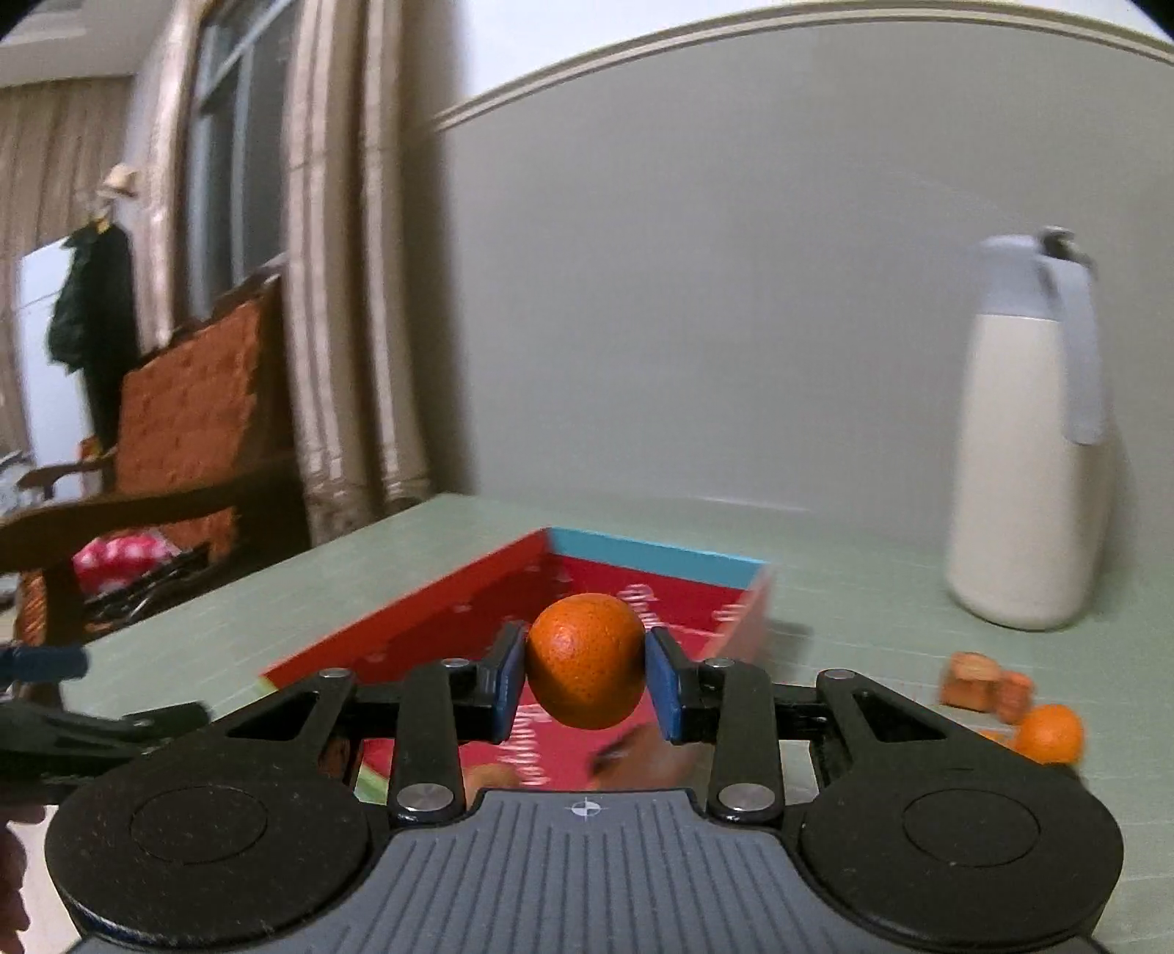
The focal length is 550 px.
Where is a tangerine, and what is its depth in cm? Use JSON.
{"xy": [585, 643], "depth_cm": 12.4}
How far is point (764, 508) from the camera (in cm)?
53.9
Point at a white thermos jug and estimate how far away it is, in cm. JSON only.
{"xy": [1033, 478], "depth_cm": 25.8}
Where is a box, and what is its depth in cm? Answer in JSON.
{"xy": [711, 597], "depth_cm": 33.4}
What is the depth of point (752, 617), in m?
0.280
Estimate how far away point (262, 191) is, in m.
1.189
